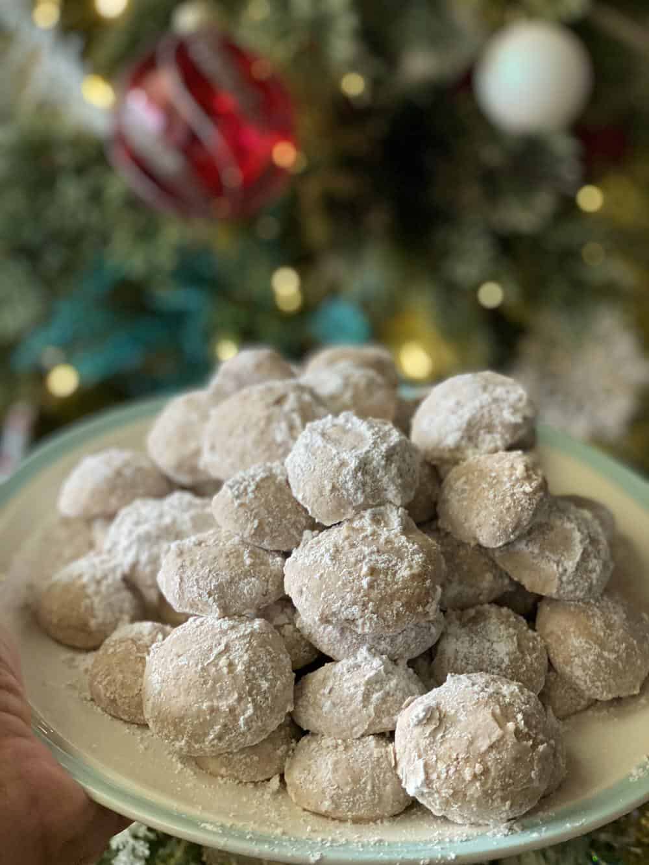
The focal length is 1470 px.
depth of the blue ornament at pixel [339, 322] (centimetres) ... 99.1
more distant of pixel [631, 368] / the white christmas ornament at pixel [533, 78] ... pixel [631, 368]
